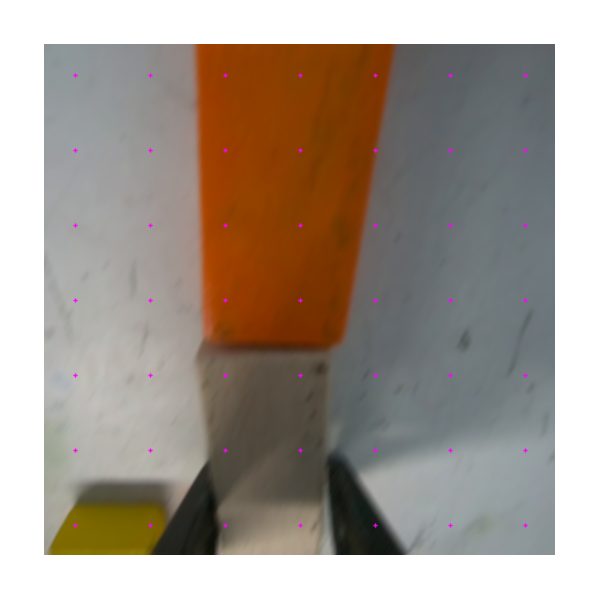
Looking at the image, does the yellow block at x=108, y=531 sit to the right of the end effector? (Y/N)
N
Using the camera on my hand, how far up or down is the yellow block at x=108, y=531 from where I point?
13 millimetres down
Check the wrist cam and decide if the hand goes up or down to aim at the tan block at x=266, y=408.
up
